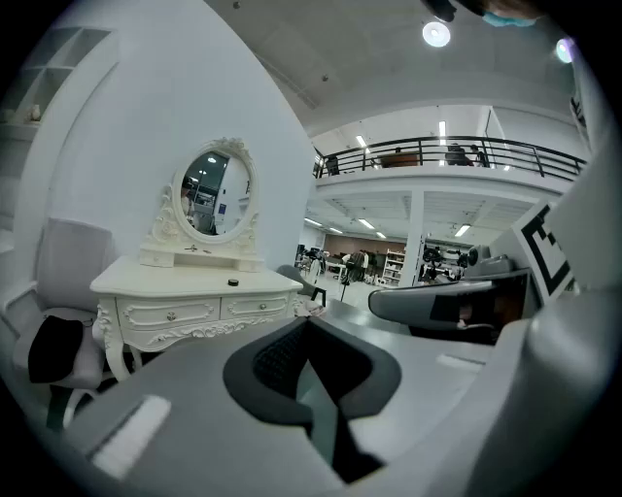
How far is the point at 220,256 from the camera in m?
0.76

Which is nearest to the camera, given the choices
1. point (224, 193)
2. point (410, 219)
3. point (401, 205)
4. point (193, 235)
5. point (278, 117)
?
point (193, 235)

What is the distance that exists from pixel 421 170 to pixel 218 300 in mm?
3418

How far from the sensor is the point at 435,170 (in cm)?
198.2

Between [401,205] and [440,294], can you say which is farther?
[401,205]

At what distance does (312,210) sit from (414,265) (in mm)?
3439

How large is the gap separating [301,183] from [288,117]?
25.18 inches

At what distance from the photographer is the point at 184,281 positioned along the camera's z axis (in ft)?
1.60

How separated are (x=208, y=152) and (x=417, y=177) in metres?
3.19

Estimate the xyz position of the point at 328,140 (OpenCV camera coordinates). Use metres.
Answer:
(0.698, -3.567, 4.245)

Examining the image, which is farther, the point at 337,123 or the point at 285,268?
the point at 337,123

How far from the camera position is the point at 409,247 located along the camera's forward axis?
227.6 centimetres

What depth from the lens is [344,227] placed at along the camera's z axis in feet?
17.22

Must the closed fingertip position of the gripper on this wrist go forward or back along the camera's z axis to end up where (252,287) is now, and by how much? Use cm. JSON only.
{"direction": "forward", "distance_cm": 53.2}

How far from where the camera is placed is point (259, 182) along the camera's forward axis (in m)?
0.98

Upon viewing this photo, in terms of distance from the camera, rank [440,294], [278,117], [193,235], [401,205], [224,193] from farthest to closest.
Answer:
[401,205], [278,117], [224,193], [193,235], [440,294]

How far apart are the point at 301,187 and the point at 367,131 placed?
4.05 m

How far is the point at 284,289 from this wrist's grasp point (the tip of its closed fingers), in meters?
0.69

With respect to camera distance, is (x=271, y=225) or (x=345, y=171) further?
(x=345, y=171)

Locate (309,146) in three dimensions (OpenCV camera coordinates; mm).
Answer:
(15, -1056, 1358)

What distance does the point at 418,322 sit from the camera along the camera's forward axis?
3.39 inches

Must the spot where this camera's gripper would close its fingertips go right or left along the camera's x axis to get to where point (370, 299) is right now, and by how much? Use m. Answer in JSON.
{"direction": "right", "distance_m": 0.047}

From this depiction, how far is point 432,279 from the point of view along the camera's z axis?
91.79 inches

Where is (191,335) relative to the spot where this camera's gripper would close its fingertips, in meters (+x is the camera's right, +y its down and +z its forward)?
(-0.466, 0.299, 0.324)

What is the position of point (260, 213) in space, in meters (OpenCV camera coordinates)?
(-0.351, -0.250, 1.047)

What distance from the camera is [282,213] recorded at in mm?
1216

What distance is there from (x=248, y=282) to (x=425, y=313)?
73.4 centimetres
